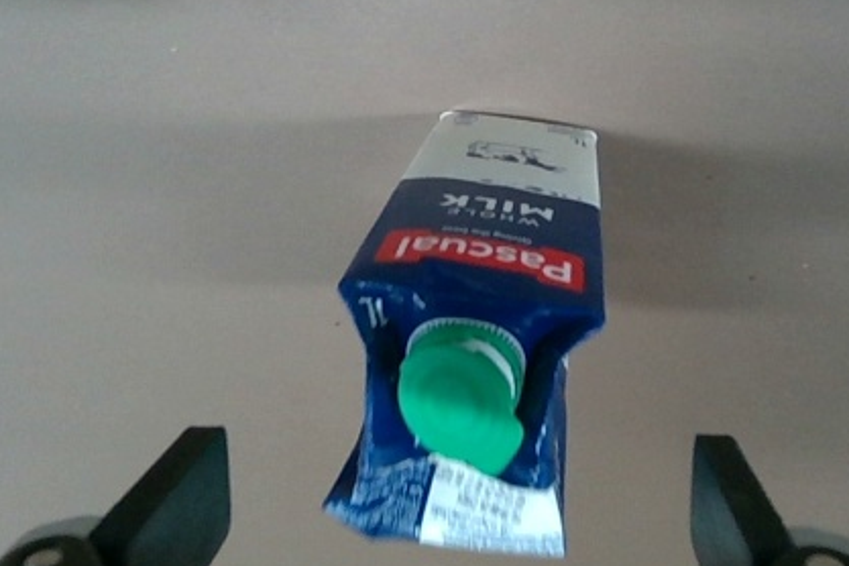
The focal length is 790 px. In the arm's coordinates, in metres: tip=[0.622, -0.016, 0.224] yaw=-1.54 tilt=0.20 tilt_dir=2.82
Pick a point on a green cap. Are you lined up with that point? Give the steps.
Green cap: at (461, 369)
Where the gripper would land: (472, 425)
Gap right in the image ≈ -0.003 m
Gap up in the image ≈ 0.014 m
Image right, in the arm's axes = (cos(yaw), sin(yaw)) = (cos(-1.54), sin(-1.54)) = (0.031, -1.000)
Image up, in the arm's axes = (-sin(yaw), cos(yaw)) = (1.000, 0.031)
Move = gap right × image right + gap up × image up = -0.003 × (0.031, -1.000) + 0.014 × (1.000, 0.031) = (0.014, 0.003) m
New position = tip + move = (0.622, -0.016) + (0.014, 0.003) = (0.636, -0.013) m
Distance to move = √(0.014² + 0.003²) = 0.014 m
Lined up (within 0.02 m)? 0.014 < 0.02, so yes
